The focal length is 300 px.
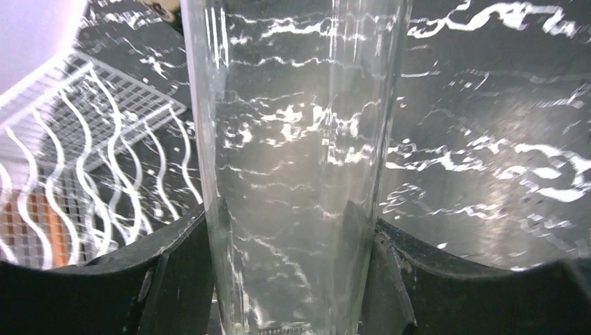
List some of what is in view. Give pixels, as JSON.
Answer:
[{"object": "wine bottle", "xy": [293, 154]}]

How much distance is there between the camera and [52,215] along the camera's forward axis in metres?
0.42

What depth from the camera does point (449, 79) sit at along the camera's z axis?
278 mm

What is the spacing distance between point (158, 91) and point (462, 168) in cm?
38.0

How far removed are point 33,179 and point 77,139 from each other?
0.08 m

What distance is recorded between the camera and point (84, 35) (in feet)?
1.64

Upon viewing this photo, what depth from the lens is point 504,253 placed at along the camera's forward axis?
0.24 metres

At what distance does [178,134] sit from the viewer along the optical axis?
15.21 inches

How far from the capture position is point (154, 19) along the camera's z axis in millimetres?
443

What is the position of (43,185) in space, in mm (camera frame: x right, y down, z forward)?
(-349, 21, 421)

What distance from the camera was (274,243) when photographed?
3.56 inches

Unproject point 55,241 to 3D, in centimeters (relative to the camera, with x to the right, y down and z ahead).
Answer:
(-32.0, 9.7, 40.6)

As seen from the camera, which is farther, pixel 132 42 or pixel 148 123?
pixel 132 42

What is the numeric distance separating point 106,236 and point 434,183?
40.6 cm

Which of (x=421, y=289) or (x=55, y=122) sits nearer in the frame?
(x=421, y=289)

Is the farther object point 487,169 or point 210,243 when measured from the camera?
point 487,169

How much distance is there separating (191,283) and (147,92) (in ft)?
1.28

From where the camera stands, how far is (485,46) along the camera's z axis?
0.892 ft
